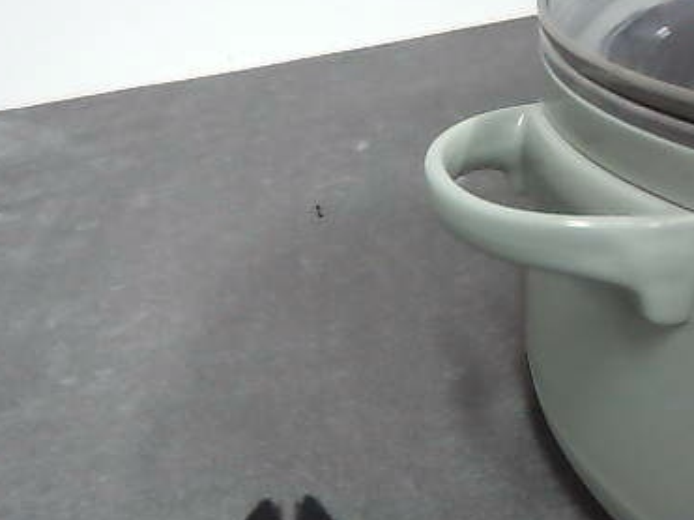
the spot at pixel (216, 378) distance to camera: 36 cm
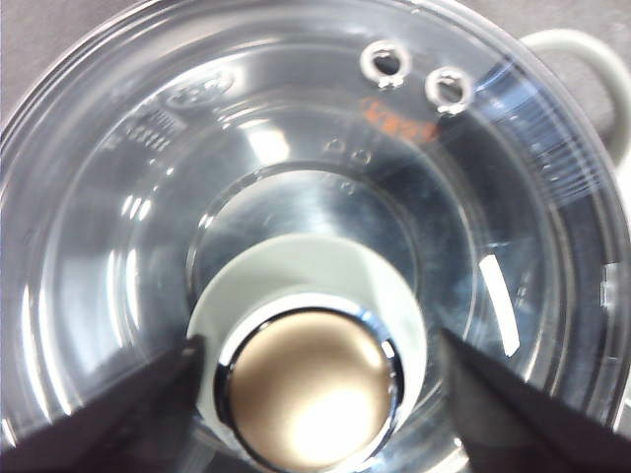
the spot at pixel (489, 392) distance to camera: 9 cm
